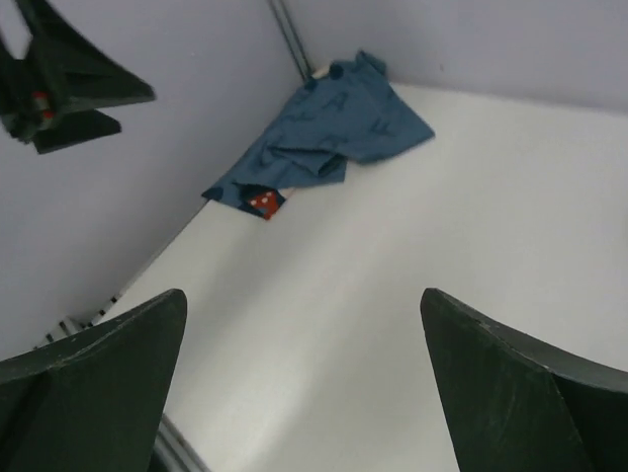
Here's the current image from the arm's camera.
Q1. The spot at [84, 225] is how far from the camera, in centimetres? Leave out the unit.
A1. 70.6

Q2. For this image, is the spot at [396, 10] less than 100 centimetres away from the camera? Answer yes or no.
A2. yes

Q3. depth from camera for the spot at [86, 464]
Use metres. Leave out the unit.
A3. 0.082

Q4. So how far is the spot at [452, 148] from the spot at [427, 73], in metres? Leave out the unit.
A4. 0.189

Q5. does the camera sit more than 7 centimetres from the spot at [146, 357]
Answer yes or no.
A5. yes

